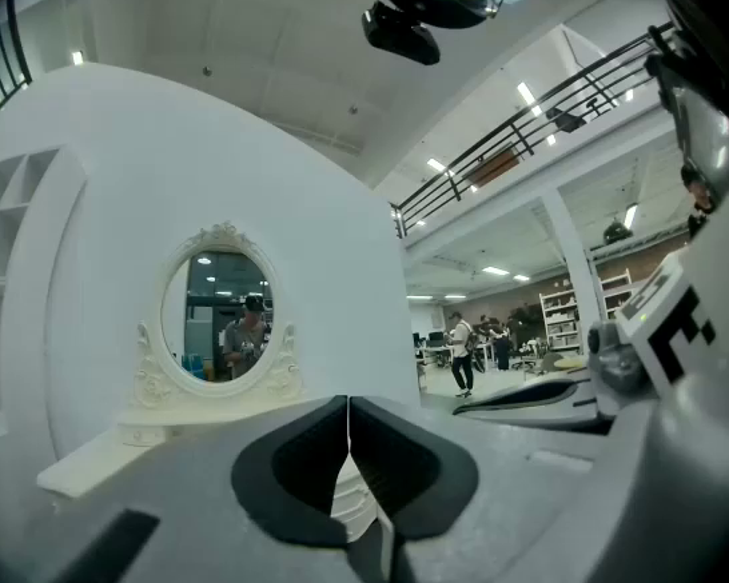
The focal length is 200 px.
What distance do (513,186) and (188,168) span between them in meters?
3.323

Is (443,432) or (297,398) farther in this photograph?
(297,398)

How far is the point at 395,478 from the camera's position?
65 mm

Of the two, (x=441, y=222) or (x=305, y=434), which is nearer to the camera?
(x=305, y=434)

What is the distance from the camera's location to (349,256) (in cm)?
112.0

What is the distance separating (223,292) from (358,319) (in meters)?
0.658

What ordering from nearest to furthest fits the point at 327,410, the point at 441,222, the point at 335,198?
the point at 327,410, the point at 335,198, the point at 441,222

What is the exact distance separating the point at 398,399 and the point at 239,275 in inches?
41.31

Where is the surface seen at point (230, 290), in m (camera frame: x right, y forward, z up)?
(-0.562, 0.749, 0.010)

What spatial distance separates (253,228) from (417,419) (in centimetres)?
99.0

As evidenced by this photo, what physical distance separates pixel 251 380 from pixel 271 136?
1381mm

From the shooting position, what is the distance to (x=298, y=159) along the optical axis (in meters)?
1.095

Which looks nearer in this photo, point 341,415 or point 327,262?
point 341,415

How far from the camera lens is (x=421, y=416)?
0.079 meters

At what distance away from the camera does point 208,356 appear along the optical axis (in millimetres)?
638

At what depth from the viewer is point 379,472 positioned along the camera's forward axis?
7.4 centimetres

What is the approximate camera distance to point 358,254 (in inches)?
45.92

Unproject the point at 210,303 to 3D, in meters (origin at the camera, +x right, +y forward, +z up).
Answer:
(-0.625, 0.692, -0.045)

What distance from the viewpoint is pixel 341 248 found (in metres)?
1.099

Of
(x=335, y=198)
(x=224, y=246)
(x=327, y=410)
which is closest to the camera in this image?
(x=327, y=410)

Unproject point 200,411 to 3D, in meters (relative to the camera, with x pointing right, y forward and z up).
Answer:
(-0.593, 0.537, -0.441)

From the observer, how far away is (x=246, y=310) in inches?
30.22

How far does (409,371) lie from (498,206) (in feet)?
8.630
